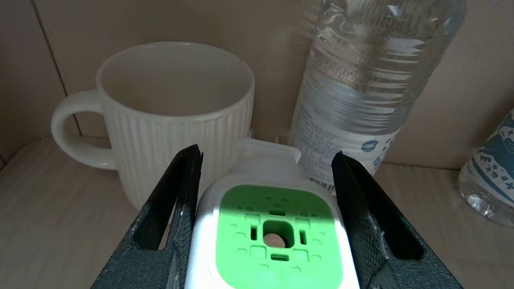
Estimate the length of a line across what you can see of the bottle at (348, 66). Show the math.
Real size ~ 6.6 cm
Edge pixels: (313, 46), (412, 104)
Apparent size = sqrt((412 - 313)**2 + (104 - 46)**2) = 115 px
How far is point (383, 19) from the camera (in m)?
0.140
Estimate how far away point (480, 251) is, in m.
0.222
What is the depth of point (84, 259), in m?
0.210
